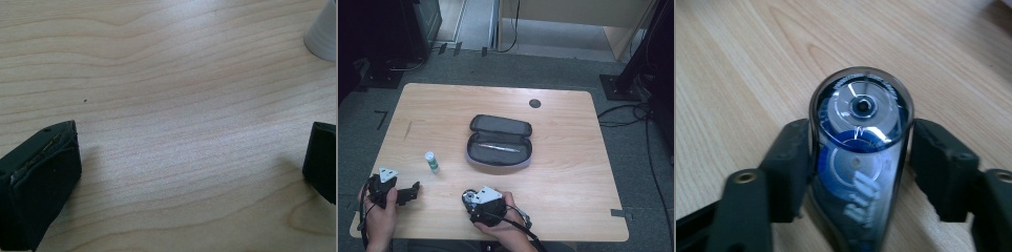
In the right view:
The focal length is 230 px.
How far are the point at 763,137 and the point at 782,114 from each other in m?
0.015

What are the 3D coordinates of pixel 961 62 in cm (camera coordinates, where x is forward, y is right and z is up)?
(13.9, 7.1, 3.9)

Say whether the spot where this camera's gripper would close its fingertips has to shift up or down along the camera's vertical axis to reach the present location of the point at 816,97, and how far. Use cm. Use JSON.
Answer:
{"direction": "up", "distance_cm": 2.1}

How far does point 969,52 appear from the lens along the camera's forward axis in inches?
5.62

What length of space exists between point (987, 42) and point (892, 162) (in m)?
0.119

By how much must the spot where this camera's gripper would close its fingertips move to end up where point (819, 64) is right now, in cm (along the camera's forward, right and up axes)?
(2.6, -2.3, 4.6)

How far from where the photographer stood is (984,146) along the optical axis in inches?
4.42

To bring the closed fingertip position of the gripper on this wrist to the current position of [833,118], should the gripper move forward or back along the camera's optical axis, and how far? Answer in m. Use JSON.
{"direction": "back", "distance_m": 0.022}

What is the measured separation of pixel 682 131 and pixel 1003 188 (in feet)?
0.454

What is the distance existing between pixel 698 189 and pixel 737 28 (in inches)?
4.26

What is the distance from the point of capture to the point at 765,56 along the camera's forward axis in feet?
0.462

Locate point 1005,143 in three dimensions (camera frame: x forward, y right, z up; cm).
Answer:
(11.3, 8.0, -0.9)

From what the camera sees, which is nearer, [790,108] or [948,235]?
[948,235]

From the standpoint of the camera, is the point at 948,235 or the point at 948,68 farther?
the point at 948,68

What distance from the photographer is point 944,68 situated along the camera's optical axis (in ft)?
0.448

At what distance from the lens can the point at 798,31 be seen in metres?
0.152

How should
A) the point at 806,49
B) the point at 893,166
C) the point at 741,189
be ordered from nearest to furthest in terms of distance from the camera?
the point at 741,189, the point at 893,166, the point at 806,49

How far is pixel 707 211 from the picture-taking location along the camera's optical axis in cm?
6.4

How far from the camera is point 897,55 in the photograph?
141 mm

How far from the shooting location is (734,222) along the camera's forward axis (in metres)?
0.051

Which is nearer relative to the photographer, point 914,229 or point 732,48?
point 914,229

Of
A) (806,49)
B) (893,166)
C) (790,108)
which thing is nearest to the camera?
(893,166)

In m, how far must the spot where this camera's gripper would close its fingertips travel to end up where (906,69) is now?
0.056

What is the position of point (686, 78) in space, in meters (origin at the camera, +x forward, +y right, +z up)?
(0.133, -0.093, 0.028)

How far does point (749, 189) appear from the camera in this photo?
0.061 meters

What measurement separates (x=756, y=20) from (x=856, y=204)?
14.4cm

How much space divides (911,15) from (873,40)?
0.038 meters
